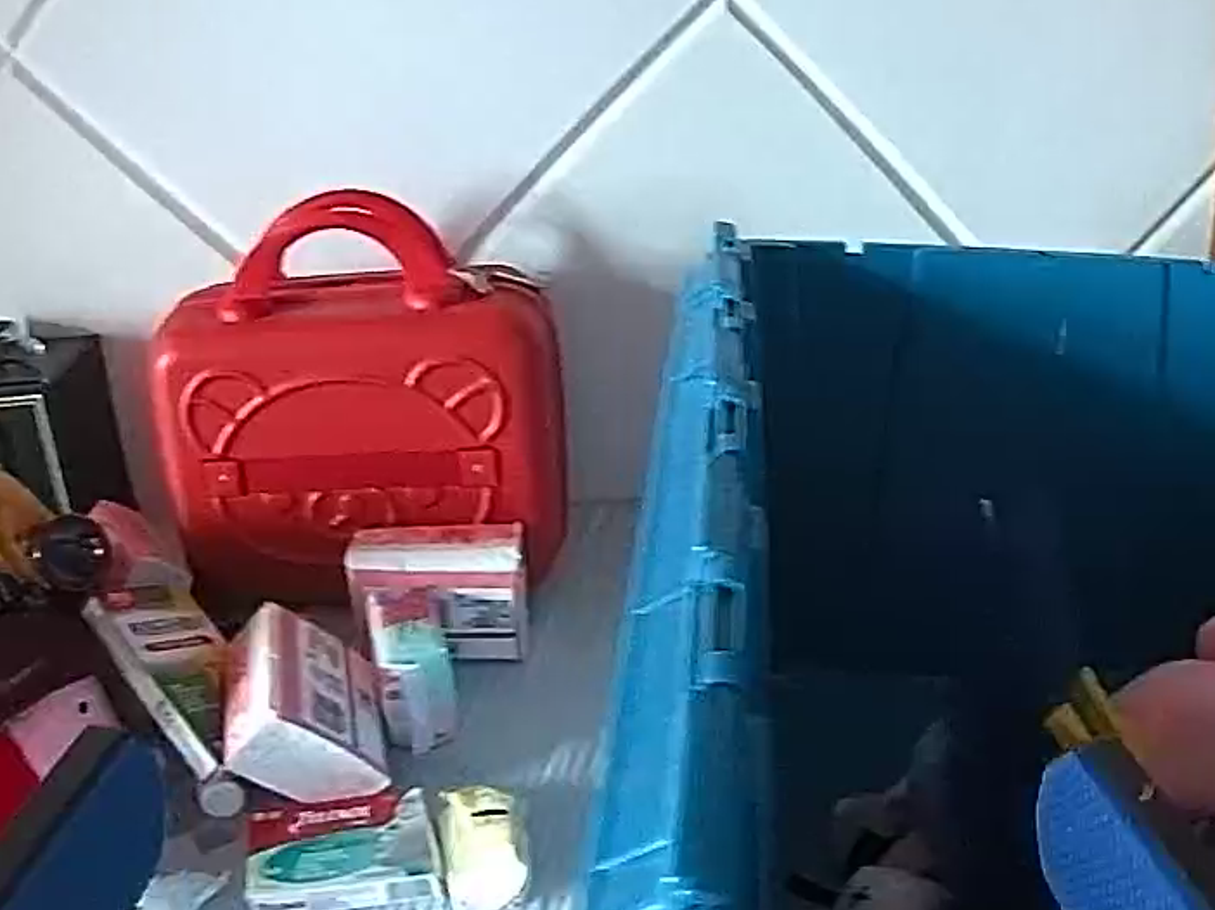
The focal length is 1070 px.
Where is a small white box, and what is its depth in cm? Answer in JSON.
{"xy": [445, 587], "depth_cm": 67.7}
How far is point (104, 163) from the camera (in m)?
0.782
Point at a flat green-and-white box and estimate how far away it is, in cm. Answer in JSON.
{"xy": [347, 848], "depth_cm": 52.9}
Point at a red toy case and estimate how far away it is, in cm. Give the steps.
Pixel: (352, 412)
Edges: (149, 399), (565, 392)
Apparent size = √((565 - 149)² + (399 - 392)²) = 416 px
Real size ≈ 28.4 cm
Distance = focal length × real size / apparent size = 1070 × 28.4 / 416 = 73.0 cm
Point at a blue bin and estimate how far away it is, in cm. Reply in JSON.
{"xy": [698, 647], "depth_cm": 23.5}
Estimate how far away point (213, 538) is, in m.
0.721
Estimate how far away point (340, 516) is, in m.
0.717
